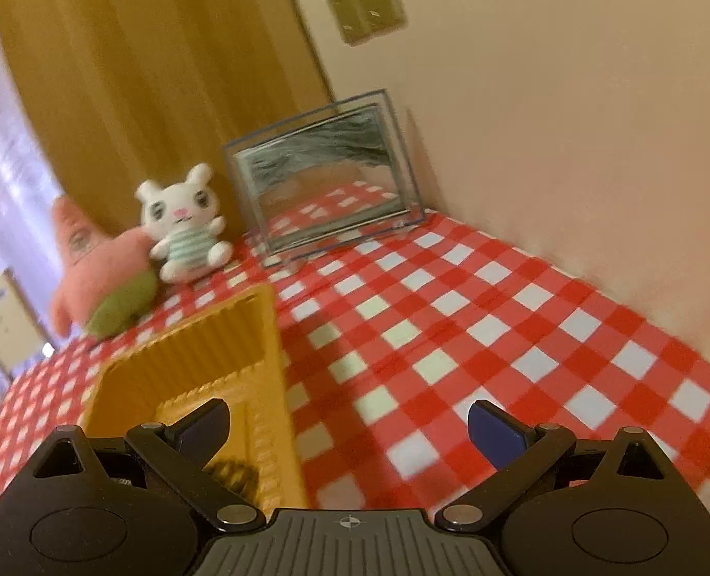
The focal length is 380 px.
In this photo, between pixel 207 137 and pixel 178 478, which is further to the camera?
pixel 207 137

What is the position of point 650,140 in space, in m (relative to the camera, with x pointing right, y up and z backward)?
(0.188, 0.097, -0.176)

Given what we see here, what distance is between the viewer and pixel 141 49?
470 millimetres

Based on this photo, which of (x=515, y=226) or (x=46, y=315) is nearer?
(x=515, y=226)

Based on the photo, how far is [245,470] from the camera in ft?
0.86

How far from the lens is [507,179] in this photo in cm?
34.6

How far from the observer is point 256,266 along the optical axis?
0.55m

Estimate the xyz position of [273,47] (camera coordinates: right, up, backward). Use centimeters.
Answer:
(-13.9, 42.3, -56.0)

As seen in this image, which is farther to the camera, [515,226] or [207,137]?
[207,137]

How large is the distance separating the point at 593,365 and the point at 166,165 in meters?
0.66

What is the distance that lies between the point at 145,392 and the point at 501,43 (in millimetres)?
474

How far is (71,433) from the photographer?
0.223 feet

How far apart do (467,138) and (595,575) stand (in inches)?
15.76

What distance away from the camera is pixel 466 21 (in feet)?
0.88

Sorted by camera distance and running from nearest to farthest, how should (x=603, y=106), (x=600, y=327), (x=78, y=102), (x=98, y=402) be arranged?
(x=603, y=106)
(x=600, y=327)
(x=98, y=402)
(x=78, y=102)

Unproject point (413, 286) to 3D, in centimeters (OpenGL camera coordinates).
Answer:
(6.0, 0.2, -38.9)

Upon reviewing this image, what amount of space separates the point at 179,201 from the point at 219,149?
0.420 ft

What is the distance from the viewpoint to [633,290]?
9.72 inches

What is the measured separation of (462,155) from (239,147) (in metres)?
0.27

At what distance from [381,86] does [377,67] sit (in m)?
0.03

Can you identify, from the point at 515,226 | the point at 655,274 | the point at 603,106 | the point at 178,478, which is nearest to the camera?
the point at 178,478

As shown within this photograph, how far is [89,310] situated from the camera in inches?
19.23

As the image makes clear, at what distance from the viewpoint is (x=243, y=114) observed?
594 mm
